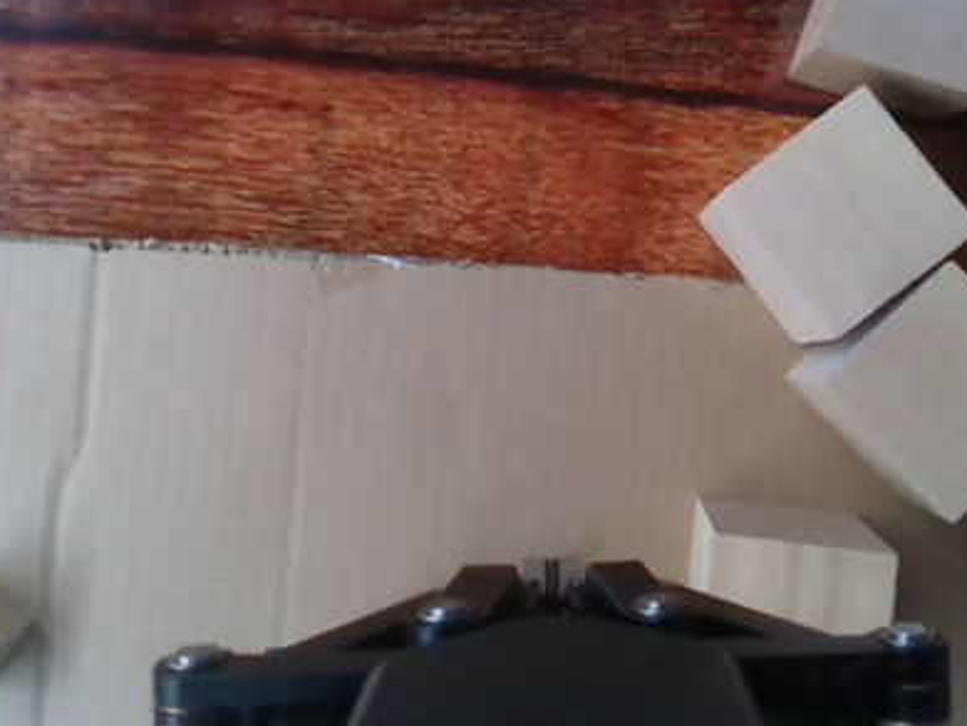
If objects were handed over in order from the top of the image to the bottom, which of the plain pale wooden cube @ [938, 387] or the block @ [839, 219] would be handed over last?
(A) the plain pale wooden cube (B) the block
(A) the plain pale wooden cube
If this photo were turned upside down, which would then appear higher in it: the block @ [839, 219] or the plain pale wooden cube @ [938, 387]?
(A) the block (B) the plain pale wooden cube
(B) the plain pale wooden cube
